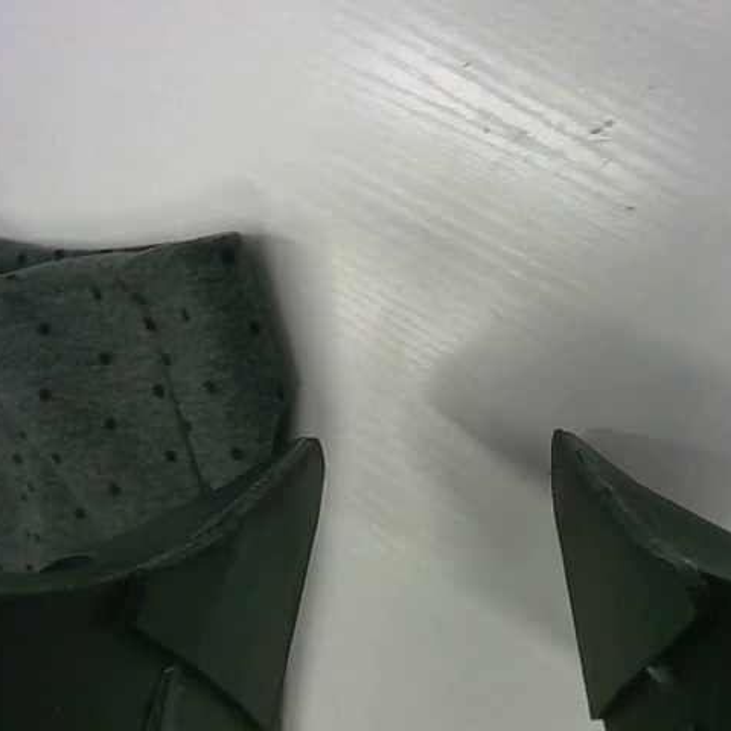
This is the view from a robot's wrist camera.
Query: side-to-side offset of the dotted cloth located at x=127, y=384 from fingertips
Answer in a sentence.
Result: The arm's lateral step to align the jaws with the dotted cloth located at x=127, y=384 is 101mm left.
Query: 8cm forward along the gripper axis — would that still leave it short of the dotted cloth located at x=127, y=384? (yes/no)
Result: no
